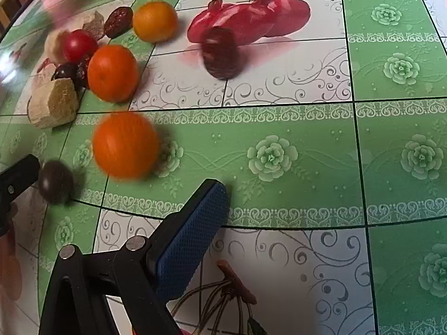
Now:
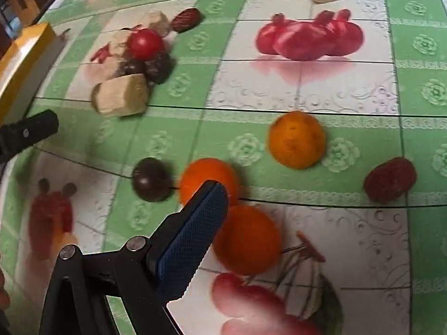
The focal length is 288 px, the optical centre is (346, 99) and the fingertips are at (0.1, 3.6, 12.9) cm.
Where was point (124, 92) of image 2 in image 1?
[49, 98]
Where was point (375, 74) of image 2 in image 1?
[322, 53]
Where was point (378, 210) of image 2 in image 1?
[326, 232]
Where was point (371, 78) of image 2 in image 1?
[317, 57]
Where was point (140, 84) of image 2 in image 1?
[67, 89]
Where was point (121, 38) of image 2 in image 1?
[56, 42]
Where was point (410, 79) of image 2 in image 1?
[367, 55]
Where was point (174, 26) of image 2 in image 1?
[108, 25]
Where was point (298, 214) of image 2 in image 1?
[220, 238]
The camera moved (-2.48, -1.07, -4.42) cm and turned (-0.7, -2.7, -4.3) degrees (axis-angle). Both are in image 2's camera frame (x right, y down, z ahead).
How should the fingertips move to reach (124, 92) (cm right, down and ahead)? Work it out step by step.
Same point in image 1: (49, 98)
Lens distortion: too large to triangulate
Depth by eye ≈ 16.0 cm
Right of the camera ≈ -15.8 cm
Down from the camera ≈ -0.5 cm
Offset = (right, down, depth) − fingertips = (-15.8, -0.5, 16.0) − (0.1, 3.6, 12.9) = (-15.9, -4.1, 3.1) cm
Between the fingers? no
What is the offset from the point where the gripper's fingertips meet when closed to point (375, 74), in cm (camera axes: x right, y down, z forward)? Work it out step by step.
Same point in image 1: (322, 53)
Lens distortion: small
Without the rotation = (322, 53) rotated by (0.7, 2.7, 4.3) degrees = (339, 48)
Disparity in x = 339 − 375 = -36 px
Pixels from centre = 339 − 346 = -7 px
Depth = (focal length × move right − pixels from centre × move ahead) / disparity = (288 × (-2.48) − (-7) × (-4.42)) / (-36) = (-714.24 − 30.94) / (-36) = -745.18 / (-36) = 20.7 cm
Right of the camera = (x − centre x) × depth / focal length = (375 − 346) × 20.7 / 288 = 2.1 cm
Down from the camera = (y − centre y) × depth / focal length = (74 − 99) × 20.7 / 288 = -1.8 cm
Offset = (right, down, depth) − fingertips = (2.1, -1.8, 20.7) − (0.1, 3.6, 12.9) = (2.0, -5.4, 7.8) cm
Between the fingers? no
